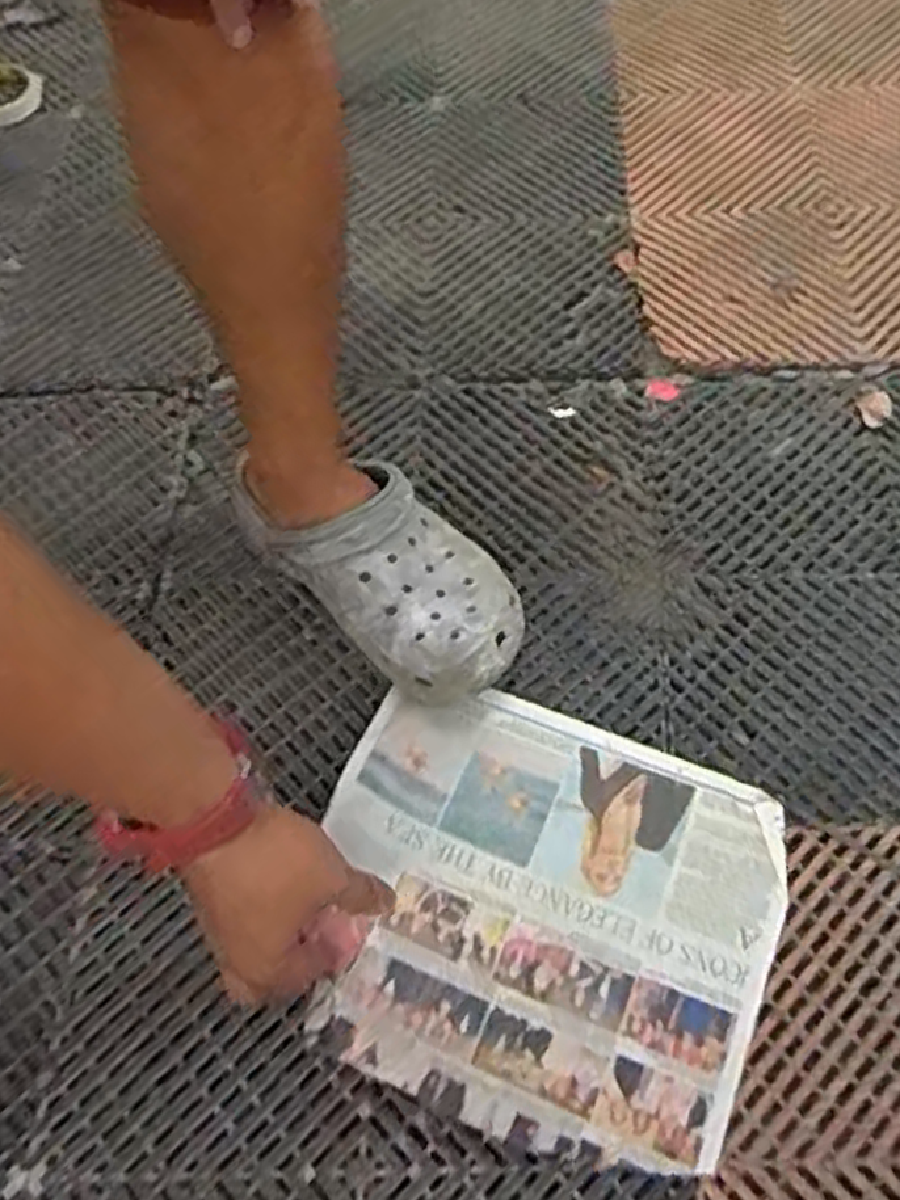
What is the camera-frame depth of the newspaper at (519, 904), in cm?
64.9
